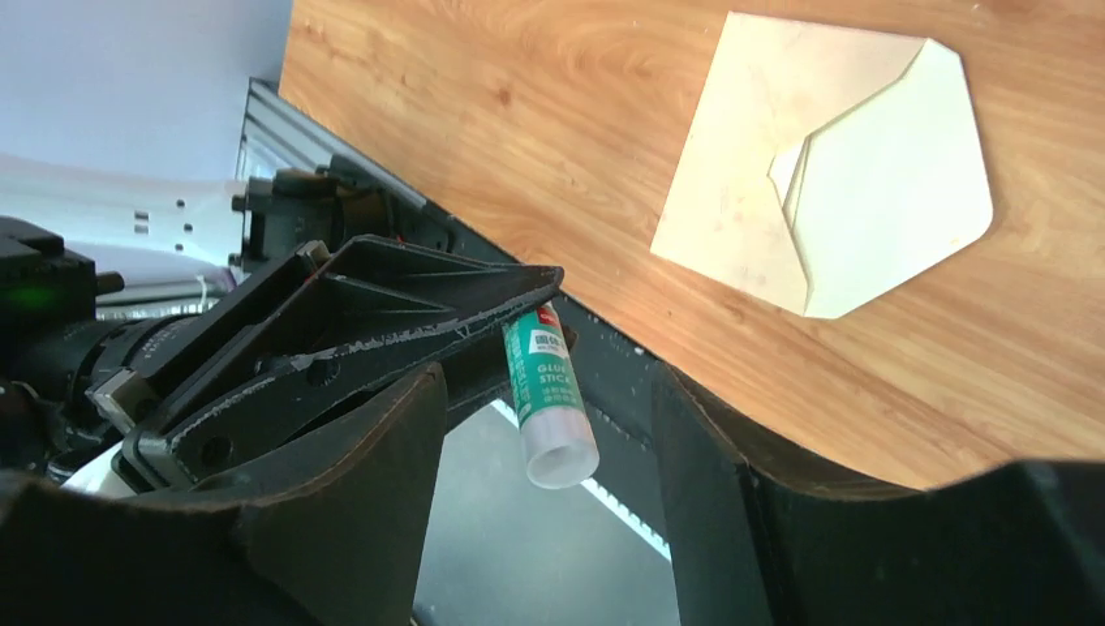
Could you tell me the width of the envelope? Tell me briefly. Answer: About 17.4 cm across.
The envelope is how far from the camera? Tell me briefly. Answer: That's 32.6 cm.
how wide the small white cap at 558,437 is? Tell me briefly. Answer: 1.9 cm, roughly.
